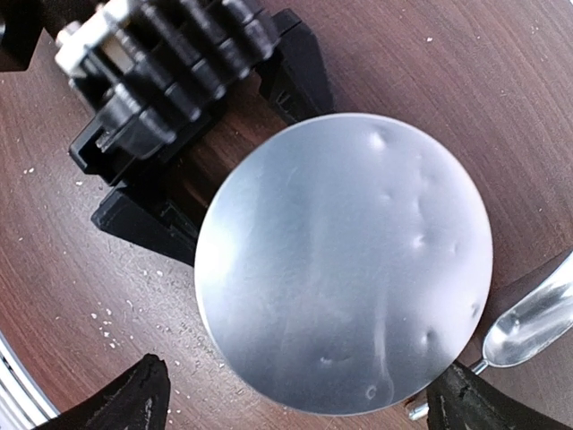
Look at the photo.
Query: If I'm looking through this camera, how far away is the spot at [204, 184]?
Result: 0.173 m.
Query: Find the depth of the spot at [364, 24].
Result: 0.182 m.
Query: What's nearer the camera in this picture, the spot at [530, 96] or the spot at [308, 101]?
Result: The spot at [308, 101].
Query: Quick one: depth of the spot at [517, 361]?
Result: 0.151 m.
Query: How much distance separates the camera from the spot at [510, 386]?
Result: 0.184 m.
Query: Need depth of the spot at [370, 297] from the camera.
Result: 0.073 m.
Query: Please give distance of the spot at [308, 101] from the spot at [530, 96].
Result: 0.215 m.
